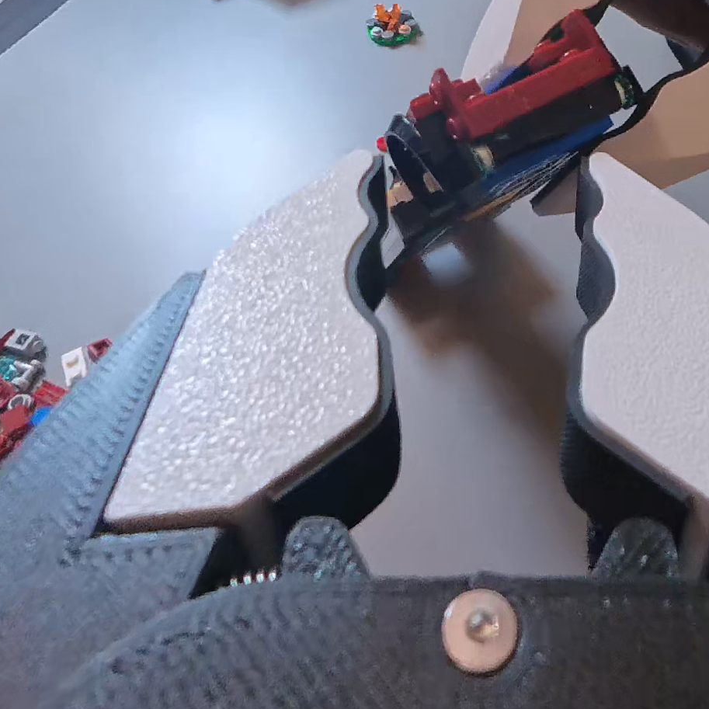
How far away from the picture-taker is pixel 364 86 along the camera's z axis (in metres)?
0.353

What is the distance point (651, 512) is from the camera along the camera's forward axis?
0.224ft

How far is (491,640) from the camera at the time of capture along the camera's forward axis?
58mm

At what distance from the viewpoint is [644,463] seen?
2.63 inches

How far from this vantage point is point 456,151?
12.3 centimetres

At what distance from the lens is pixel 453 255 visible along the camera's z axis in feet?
0.945

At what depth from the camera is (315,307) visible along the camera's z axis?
0.296ft

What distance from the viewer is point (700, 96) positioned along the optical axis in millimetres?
122
